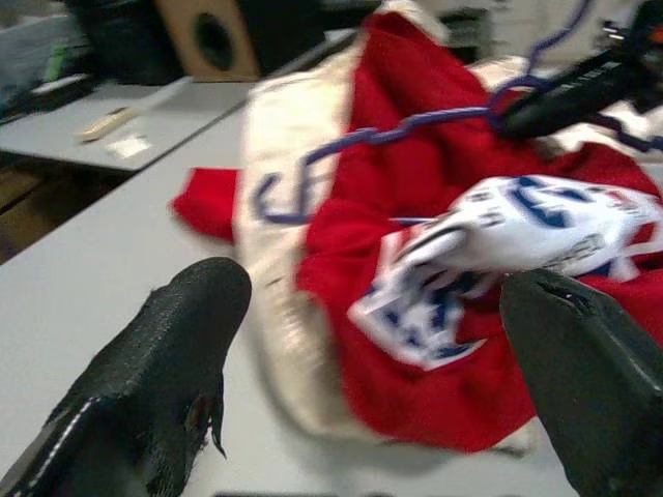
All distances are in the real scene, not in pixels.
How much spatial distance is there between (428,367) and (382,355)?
21 mm

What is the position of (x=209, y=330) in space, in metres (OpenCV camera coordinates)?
(-0.023, 0.015, 0.079)

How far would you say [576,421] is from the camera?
7.3cm

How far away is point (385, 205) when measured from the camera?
27.7cm

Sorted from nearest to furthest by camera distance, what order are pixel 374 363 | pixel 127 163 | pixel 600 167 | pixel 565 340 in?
pixel 565 340 → pixel 374 363 → pixel 600 167 → pixel 127 163

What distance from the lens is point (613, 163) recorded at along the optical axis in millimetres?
251

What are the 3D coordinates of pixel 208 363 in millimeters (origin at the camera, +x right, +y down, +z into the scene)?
(-23, 21, 78)

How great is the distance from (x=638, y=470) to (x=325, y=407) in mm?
184

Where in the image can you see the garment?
(435, 206)

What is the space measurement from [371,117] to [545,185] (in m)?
0.136

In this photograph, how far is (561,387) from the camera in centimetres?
7.7

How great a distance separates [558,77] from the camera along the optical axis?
260 millimetres

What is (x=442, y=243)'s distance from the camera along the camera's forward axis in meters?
0.196

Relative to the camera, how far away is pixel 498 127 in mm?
272

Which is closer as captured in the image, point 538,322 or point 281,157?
point 538,322

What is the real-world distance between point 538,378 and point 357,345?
11.1 centimetres

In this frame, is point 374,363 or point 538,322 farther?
point 374,363

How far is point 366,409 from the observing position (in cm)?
18.9
